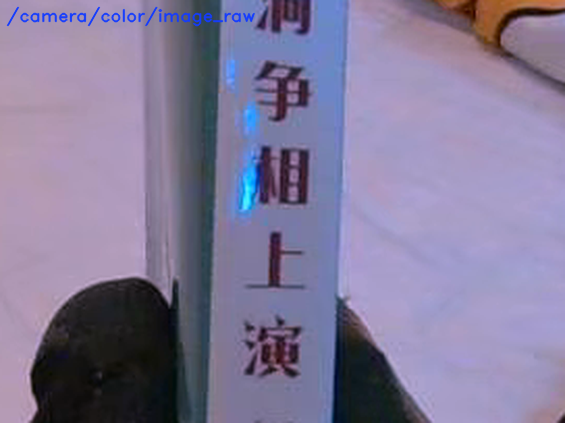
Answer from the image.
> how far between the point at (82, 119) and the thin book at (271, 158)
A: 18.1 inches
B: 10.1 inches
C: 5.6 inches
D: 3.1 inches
A
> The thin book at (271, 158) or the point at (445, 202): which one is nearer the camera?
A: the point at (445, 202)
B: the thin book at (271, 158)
B
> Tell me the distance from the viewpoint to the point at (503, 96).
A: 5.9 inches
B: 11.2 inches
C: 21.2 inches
C
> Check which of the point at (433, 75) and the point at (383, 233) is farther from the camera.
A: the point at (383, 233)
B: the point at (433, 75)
B
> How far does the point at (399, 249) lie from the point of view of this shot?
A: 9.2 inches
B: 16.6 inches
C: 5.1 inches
B
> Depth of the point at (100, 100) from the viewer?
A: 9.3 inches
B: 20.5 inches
B
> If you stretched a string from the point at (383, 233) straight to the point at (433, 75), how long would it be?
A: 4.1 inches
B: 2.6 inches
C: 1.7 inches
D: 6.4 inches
D
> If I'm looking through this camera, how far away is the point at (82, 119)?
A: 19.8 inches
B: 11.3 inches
A
